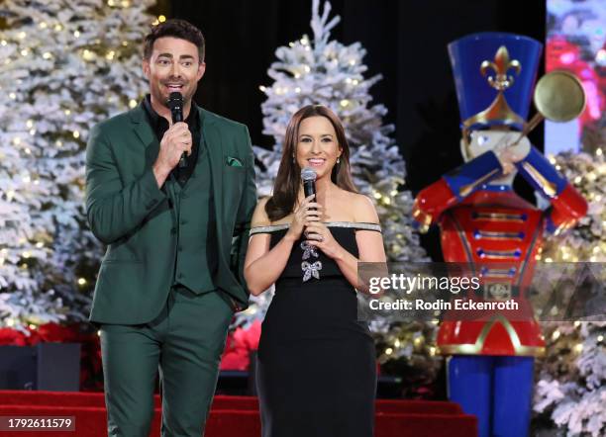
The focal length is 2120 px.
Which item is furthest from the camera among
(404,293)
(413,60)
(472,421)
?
(413,60)

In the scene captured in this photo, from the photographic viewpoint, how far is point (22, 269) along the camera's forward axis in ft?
46.9

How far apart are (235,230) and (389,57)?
9.88 meters

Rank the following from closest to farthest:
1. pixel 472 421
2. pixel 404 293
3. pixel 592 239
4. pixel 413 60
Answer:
pixel 404 293 → pixel 472 421 → pixel 592 239 → pixel 413 60

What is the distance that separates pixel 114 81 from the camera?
15469mm

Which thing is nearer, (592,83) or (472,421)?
(472,421)

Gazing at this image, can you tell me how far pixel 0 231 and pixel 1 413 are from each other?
3.83 meters

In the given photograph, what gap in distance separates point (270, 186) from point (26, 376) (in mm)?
2186

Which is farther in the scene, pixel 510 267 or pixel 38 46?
pixel 38 46

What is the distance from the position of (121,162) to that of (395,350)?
26.5 ft

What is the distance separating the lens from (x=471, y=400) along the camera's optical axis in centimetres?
1237

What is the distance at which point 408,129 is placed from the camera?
639 inches

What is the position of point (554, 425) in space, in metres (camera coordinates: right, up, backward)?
(1.72, -1.42, -14.50)

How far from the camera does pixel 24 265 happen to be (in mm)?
14187

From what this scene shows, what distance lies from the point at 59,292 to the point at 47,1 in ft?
6.91

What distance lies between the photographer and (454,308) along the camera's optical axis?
6125mm

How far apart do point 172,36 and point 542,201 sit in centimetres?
901

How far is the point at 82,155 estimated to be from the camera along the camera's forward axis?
601 inches

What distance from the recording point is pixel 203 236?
6.34 meters

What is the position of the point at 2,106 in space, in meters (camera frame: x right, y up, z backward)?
(-2.04, 0.76, -14.38)

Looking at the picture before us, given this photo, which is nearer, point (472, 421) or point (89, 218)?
point (89, 218)

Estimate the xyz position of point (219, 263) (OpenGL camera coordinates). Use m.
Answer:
(-0.25, -0.13, -6.29)

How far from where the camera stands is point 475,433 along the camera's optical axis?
37.3ft
